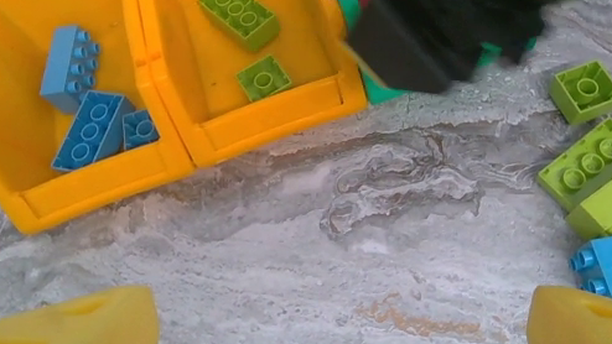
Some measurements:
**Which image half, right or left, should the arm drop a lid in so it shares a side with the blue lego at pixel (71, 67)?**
Left.

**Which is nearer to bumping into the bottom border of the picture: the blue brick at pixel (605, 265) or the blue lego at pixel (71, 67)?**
The blue brick.

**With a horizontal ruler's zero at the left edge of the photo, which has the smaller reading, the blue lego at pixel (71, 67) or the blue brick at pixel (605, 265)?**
The blue lego.

